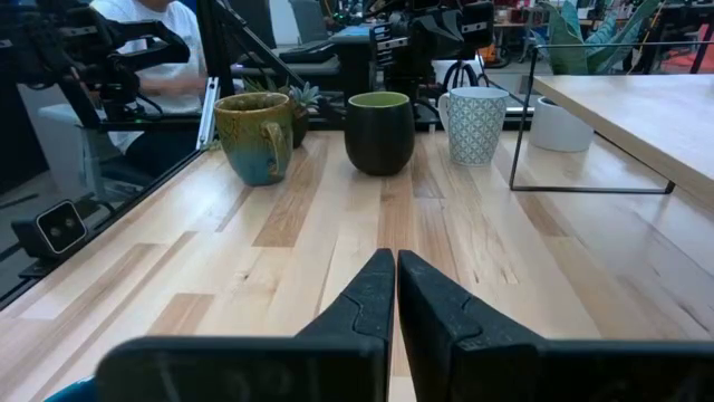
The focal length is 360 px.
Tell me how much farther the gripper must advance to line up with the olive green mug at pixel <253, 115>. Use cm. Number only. 38.0
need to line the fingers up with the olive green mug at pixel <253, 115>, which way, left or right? left
